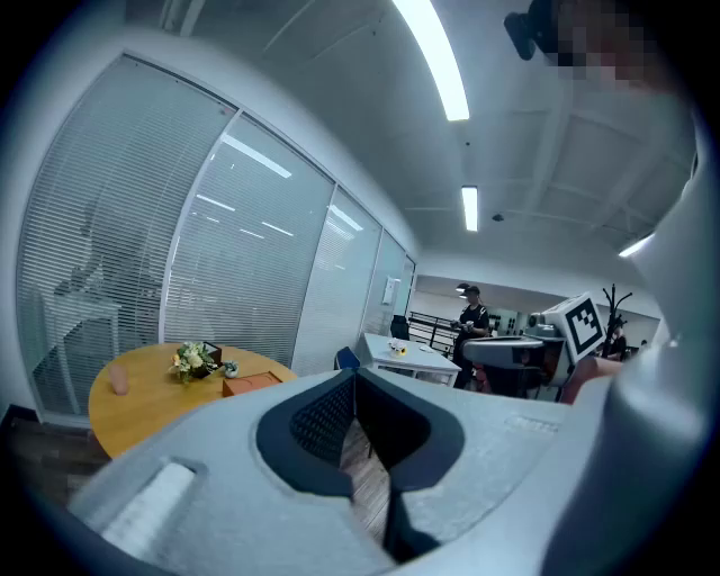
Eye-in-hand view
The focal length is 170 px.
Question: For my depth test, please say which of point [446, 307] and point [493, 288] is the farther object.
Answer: point [446, 307]

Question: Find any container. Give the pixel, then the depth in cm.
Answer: [250, 384], 61 cm

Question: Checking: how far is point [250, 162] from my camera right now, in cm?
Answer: 96

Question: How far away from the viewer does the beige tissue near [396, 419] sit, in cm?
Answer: not in view

